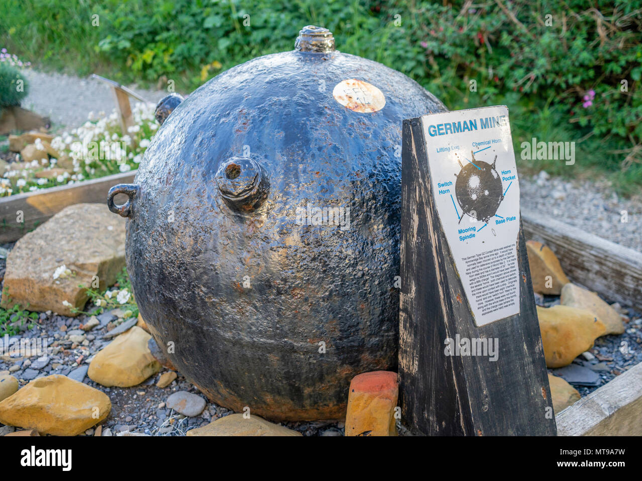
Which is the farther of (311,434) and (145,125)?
(145,125)

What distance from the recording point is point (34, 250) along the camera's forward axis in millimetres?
3500

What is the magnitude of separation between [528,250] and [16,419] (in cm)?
306

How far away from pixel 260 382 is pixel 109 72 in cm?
804

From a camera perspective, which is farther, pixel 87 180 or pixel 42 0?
pixel 42 0

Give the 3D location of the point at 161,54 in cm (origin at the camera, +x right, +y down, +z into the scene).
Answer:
(-241, -282, 809)

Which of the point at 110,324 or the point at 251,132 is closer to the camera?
the point at 251,132

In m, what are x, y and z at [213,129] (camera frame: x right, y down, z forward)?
(-0.41, -0.43, 2.06)

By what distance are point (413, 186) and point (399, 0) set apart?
5645 millimetres

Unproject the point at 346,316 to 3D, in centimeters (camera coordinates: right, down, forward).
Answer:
(9, 28, 194)

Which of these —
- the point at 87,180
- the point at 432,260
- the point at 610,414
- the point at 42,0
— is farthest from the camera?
the point at 42,0

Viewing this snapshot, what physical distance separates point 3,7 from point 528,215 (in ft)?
33.5

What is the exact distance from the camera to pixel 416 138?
1792 millimetres

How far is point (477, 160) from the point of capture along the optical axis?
6.12 feet

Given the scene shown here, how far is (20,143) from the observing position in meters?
5.81

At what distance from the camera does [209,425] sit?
225cm

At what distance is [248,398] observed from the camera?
218 centimetres

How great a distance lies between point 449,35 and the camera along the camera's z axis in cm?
594

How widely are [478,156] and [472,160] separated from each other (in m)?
0.03

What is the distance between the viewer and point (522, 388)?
2009 millimetres

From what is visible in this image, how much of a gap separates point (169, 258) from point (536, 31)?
17.0ft

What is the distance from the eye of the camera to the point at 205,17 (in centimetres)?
805

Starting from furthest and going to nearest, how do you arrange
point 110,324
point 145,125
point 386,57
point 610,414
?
point 386,57 > point 145,125 > point 110,324 > point 610,414
